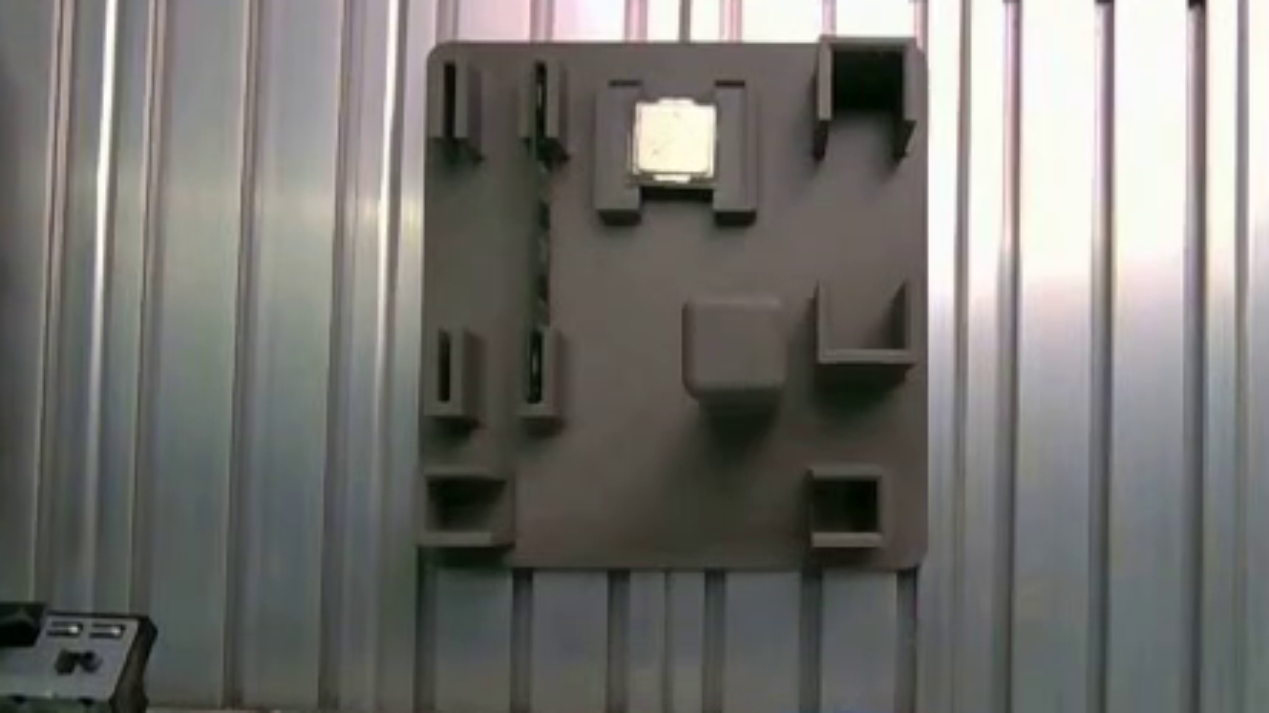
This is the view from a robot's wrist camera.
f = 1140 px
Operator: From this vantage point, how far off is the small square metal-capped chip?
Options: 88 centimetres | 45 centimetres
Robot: 45 centimetres
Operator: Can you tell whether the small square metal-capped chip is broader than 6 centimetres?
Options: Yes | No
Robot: No
